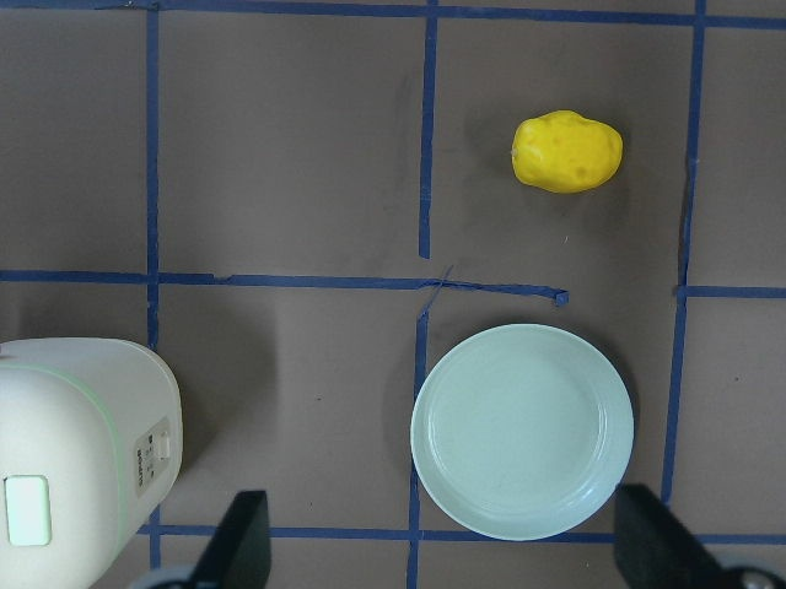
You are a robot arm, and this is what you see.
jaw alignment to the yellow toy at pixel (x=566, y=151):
123 millimetres right; 144 millimetres up
